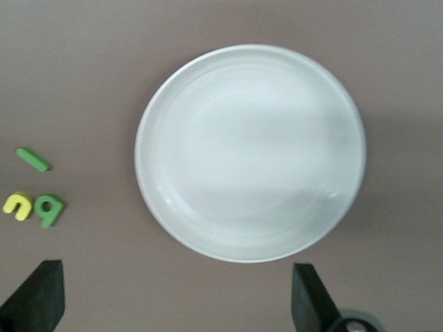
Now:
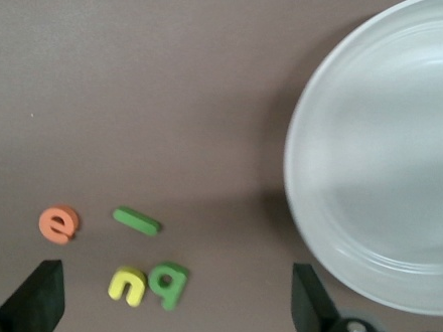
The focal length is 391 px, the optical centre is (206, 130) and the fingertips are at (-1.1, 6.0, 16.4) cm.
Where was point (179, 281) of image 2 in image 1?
[57, 208]
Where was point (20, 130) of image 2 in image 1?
out of view
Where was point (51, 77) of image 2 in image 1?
out of view
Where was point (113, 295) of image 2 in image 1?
[6, 210]
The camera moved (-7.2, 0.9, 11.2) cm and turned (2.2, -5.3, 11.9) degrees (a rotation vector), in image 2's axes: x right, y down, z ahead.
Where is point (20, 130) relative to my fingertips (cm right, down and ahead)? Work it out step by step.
In image 1: out of view, so can't triangulate
Depth: about 26.8 cm
Right of the camera: about -12.9 cm
Down from the camera: about 0.0 cm
Offset = (right, down, depth) - fingertips = (-12.9, 0.0, 26.8) - (-1.1, 6.0, 16.4) = (-11.8, -6.0, 10.4) cm
Is that point where the fingertips would close? no
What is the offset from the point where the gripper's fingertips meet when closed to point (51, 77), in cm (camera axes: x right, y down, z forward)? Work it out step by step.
In image 1: out of view, so can't triangulate
Depth: about 26.0 cm
Right of the camera = (x - centre x) * depth / focal length = (51 - 206) * 26.0 / 391 = -10.3 cm
Down from the camera = (y - centre y) * depth / focal length = (77 - 130) * 26.0 / 391 = -3.5 cm
Offset = (right, down, depth) - fingertips = (-10.3, -3.5, 26.0) - (-1.1, 6.0, 16.4) = (-9.2, -9.5, 9.6) cm
Is that point where the fingertips would close? no
